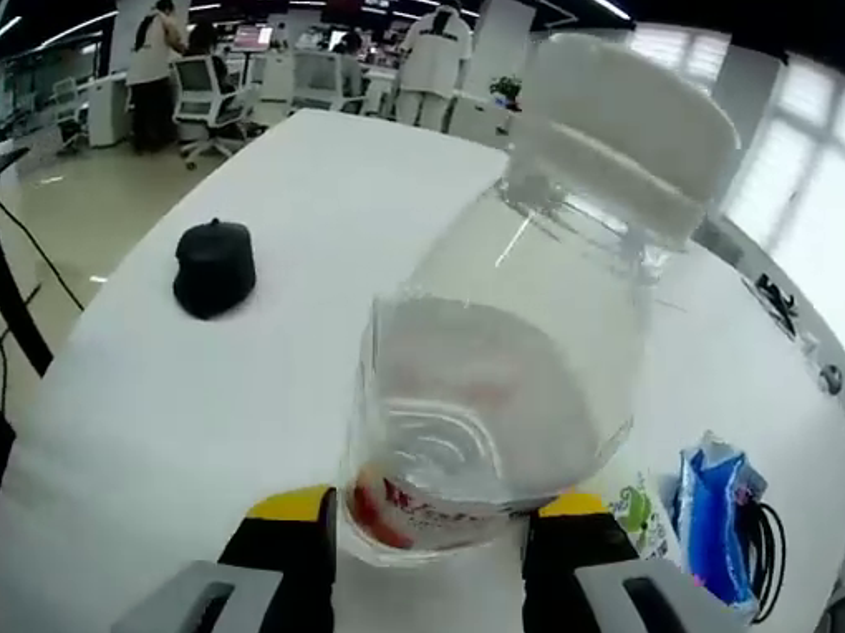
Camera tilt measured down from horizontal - 39 degrees
